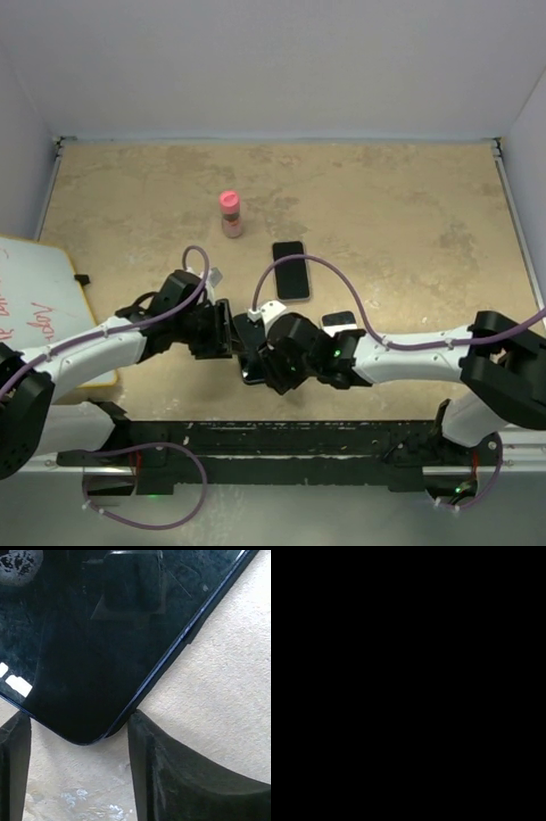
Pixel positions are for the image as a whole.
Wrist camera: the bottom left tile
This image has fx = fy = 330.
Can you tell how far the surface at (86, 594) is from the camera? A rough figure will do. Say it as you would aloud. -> Thirteen centimetres
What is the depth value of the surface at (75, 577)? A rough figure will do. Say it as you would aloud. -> Thirteen centimetres
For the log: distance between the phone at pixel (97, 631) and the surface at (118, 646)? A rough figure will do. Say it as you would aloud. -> One centimetre
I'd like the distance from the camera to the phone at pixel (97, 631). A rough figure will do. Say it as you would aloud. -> Fourteen centimetres
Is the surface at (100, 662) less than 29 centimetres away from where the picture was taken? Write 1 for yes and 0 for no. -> 1
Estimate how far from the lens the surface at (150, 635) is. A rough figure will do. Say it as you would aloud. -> Fourteen centimetres
